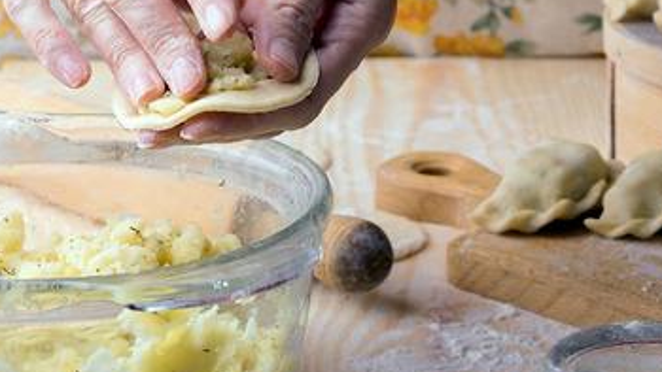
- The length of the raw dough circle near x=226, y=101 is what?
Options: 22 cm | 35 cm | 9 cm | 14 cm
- 9 cm
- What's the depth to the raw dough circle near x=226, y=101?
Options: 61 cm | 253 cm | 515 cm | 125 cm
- 125 cm
